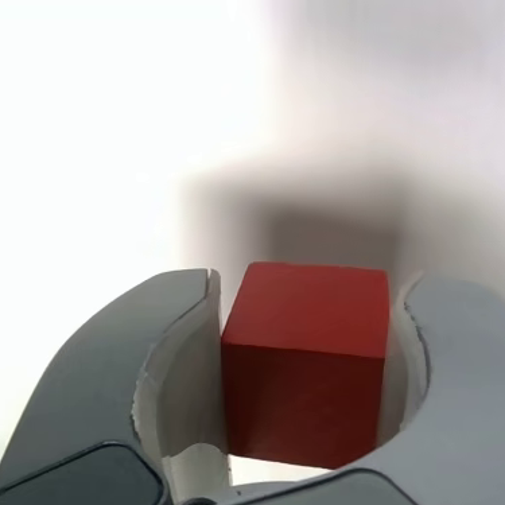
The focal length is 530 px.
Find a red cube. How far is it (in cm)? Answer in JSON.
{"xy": [305, 360], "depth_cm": 11.7}
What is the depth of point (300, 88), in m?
0.165
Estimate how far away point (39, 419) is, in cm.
8.2
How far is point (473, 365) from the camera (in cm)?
7.6
